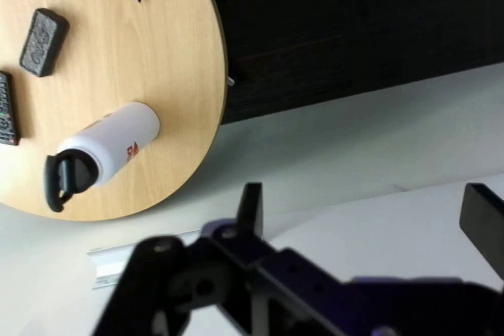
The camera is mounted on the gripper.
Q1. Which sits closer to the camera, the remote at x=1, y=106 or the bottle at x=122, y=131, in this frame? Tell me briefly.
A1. The bottle is the nearer one.

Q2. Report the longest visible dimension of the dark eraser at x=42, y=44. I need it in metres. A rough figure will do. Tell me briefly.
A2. I'd say 0.13 metres.

